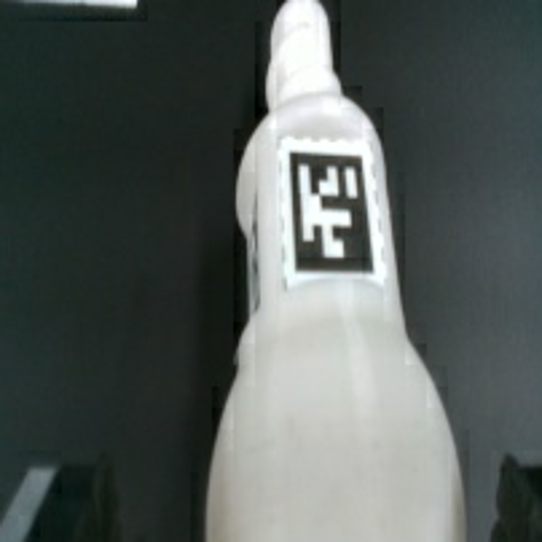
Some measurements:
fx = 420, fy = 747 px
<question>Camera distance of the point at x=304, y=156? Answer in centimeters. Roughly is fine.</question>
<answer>Looks like 11 centimeters.</answer>
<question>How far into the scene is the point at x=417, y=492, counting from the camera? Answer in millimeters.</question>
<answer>81 millimeters, roughly.</answer>
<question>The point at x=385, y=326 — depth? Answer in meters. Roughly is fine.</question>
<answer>0.09 meters or so.</answer>
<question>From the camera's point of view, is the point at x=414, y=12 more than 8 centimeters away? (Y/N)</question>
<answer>Y.</answer>
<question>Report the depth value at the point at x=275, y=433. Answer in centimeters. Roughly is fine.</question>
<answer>Roughly 8 centimeters from the viewpoint.</answer>
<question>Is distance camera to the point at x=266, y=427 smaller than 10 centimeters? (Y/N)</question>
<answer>Y.</answer>
